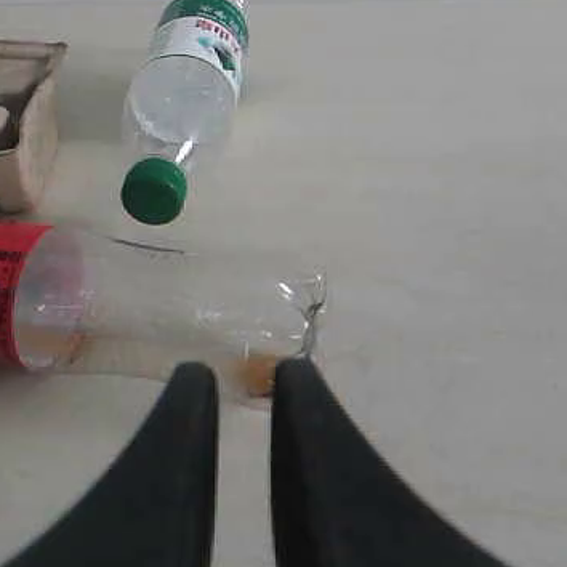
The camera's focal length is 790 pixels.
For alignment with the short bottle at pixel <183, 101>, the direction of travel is left.
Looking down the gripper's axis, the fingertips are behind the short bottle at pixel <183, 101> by 340mm.
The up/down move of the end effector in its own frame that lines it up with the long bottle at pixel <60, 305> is 91mm down.
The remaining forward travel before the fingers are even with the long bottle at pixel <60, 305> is 212mm.
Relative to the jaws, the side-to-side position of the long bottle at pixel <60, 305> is 80mm left.
